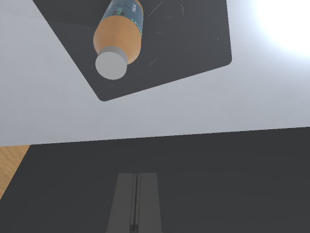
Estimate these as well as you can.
Guess how far the spot at (192, 74) is from the lens. Answer in cm. Tell me briefly.
It's about 39.3 cm away.
Tell me how far into the scene the bottle seen at (119, 37) sits, measured from the camera. Answer in cm. Tell me briefly.
I'd say 20.9 cm.
From the camera, how far is the spot at (284, 170) (cm)? Tell me briefly.
The depth is 65.9 cm.
Can you tell me whether the spot at (27, 126) or the spot at (172, 172) is closer to the camera? Tell me briefly.
The closer one is the spot at (27, 126).
Is it more than 270 cm from the camera to the spot at (6, 167)? True or false?
false
depth of the spot at (2, 155)
Answer in cm. Tell me briefly.
I'd estimate 190.3 cm.
Is the spot at (282, 48) at less than 80 cm from the camera? True or false?
true
